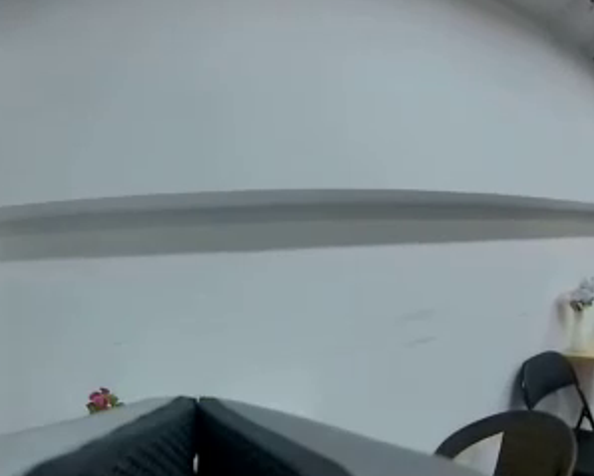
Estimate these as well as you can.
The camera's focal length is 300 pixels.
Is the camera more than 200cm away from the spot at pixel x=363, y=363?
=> no
